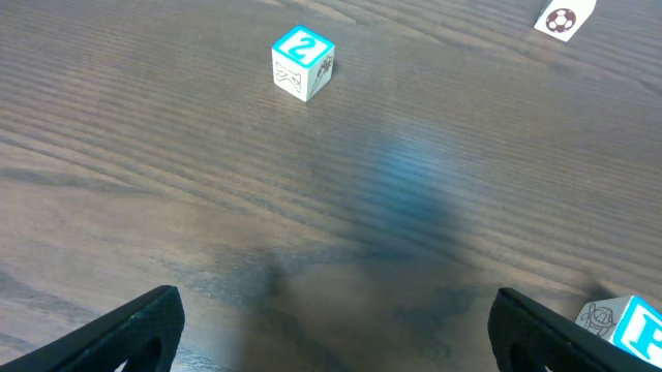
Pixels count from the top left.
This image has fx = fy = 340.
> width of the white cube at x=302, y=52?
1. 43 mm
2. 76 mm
1
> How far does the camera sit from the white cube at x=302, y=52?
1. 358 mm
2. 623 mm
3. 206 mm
3
